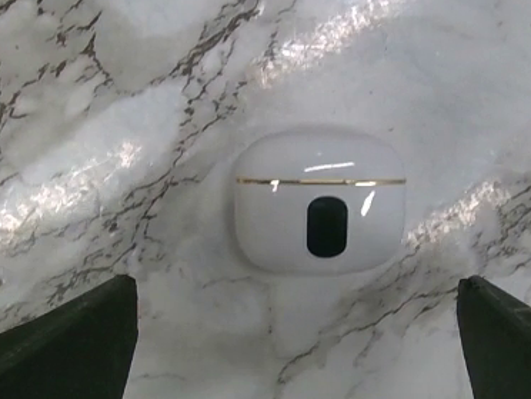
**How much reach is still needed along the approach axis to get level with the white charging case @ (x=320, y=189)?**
0.031 meters from the fingertips.

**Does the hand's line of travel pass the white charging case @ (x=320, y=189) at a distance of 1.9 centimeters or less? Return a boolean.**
True

